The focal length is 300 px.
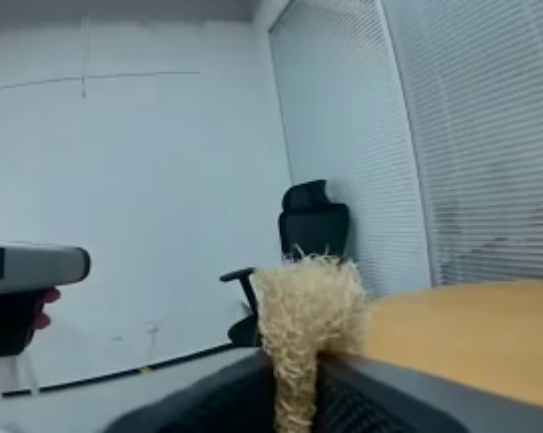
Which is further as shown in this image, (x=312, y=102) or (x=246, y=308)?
(x=246, y=308)

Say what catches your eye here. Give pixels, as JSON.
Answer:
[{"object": "tan fibre scrubber", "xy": [296, 328]}]

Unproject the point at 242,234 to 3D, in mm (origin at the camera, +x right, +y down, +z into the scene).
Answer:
(-215, 134, 2240)

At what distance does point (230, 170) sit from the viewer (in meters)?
2.200

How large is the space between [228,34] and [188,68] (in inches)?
18.36

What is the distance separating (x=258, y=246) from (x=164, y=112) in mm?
1198

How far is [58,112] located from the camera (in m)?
1.807

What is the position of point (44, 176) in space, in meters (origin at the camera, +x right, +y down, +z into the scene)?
(-1.519, -0.251, 1.780)

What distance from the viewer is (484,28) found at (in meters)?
0.736

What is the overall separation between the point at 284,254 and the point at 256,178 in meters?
0.677

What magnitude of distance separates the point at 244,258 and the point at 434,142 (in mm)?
1585

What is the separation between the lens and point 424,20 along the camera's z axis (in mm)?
935

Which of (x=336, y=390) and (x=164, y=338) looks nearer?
(x=336, y=390)

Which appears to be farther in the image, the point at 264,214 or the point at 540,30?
the point at 264,214

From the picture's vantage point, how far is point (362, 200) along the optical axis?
59.03 inches

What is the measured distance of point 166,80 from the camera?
2.062m

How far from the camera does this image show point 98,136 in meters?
1.904

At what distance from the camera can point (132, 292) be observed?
1.977m
